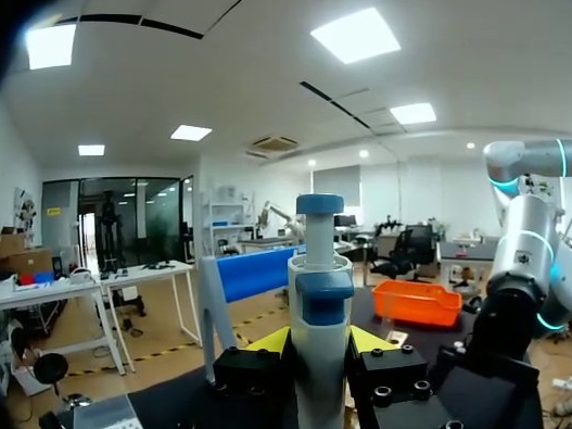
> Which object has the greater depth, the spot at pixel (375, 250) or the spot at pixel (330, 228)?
The spot at pixel (375, 250)
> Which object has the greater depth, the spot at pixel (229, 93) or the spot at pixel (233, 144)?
The spot at pixel (233, 144)
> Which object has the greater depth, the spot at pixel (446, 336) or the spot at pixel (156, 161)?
The spot at pixel (156, 161)
